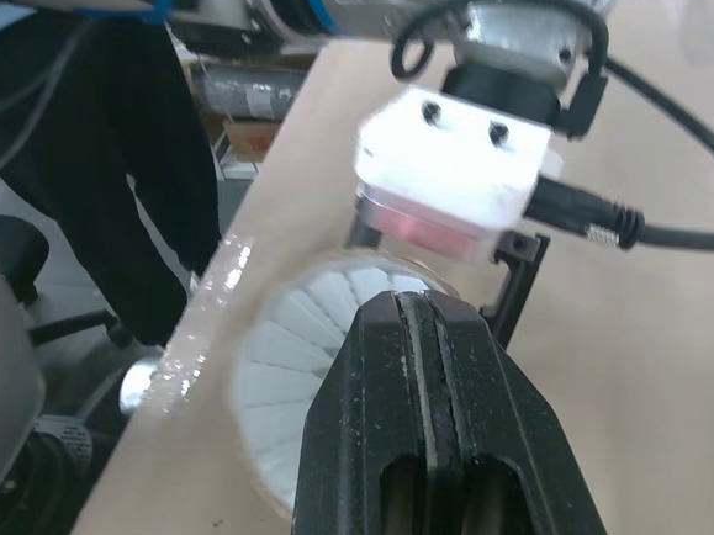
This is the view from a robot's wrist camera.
I want to know how far pixel (710, 36) is from the camera. (Unit: centimeters) Use a full sentence. In camera coordinates, pixel (710, 36) has a depth of 46 cm.
Is it the case that pixel (315, 30) lies farther from the camera than pixel (450, 348)? Write 1 for yes and 0 for no. 1
How far is pixel (36, 512) from where the picture was taken (centimeters)? Use a full sentence. From the viewpoint of this photo, pixel (36, 512) is 29 cm away.
Give me the depth of pixel (363, 32). (Unit: centimeters) Use a full sentence. In camera coordinates, pixel (363, 32) has a depth of 22 cm.
What's the range from the camera to pixel (385, 343) (centimeters)? Use a full sentence. Pixel (385, 343) has a depth from the camera of 7 cm.
For this image, determine the depth of pixel (558, 106). (Unit: centimeters) Use a full sentence. The depth of pixel (558, 106) is 17 cm.
How long would a straight line from pixel (385, 343) to pixel (315, 30) be (centimeters)? Use a full sentence. A straight line from pixel (385, 343) to pixel (315, 30) would be 20 cm long.
